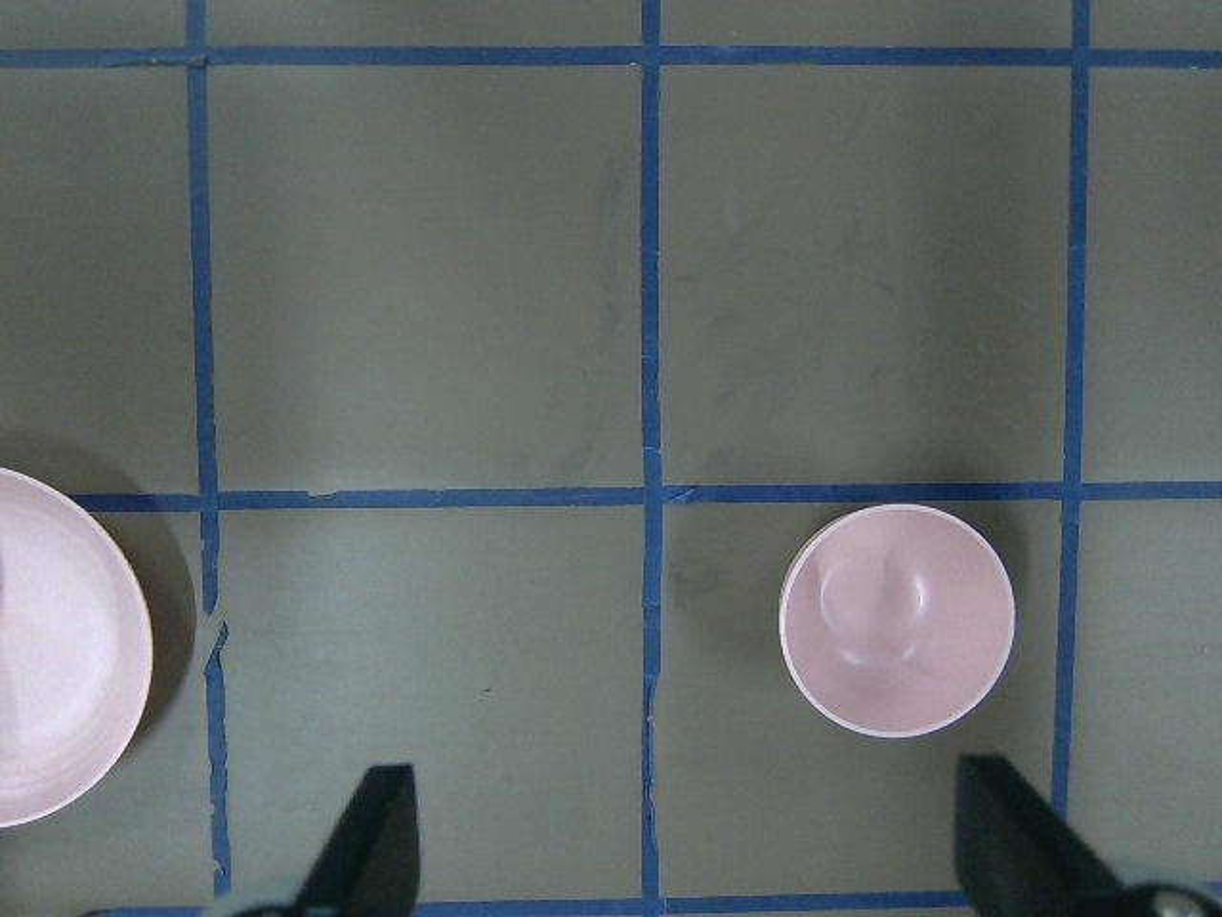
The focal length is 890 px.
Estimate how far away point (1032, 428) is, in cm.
49.4
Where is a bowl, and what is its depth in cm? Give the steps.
Position in the image: (898, 597)
Edge pixels: (779, 620), (1012, 620)
Size in pixels = 1012 − 779 = 233 px
True size ≈ 11.9 cm
Distance = focal length × true size ÷ size in pixels = 890 × 11.9 ÷ 233 = 45.5 cm
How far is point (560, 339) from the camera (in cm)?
48.3
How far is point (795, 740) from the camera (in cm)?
50.3
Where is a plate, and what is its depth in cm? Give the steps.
Position in the image: (73, 612)
Edge pixels: (76, 505), (76, 797)
Size in pixels = 797 − 505 = 292 px
True size ≈ 15.6 cm
Distance = focal length × true size ÷ size in pixels = 890 × 15.6 ÷ 292 = 47.5 cm
